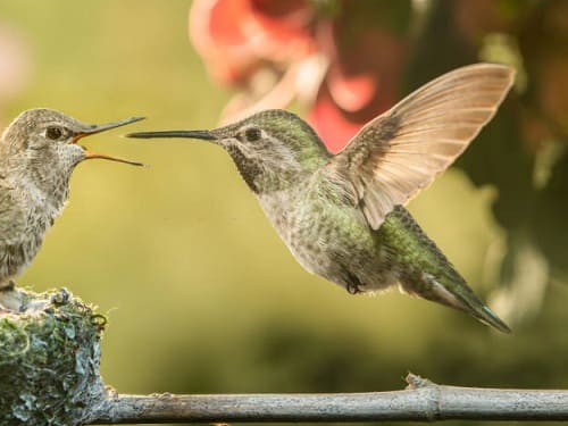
Operator: the depth at the hummingbird at (368, 186) (m)? A rough figure will do. Format: JSON
Robot: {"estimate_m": 0.44}
Operator: What distance is there between point (541, 141) and the hummingbird at (368, 186) (m)? A rough figure will do. Format: JSON
Robot: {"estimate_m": 0.16}
Operator: what is distance of point (406, 13) to the camera
Measure in m. A rough figure will do. Format: JSON
Robot: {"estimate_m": 0.56}
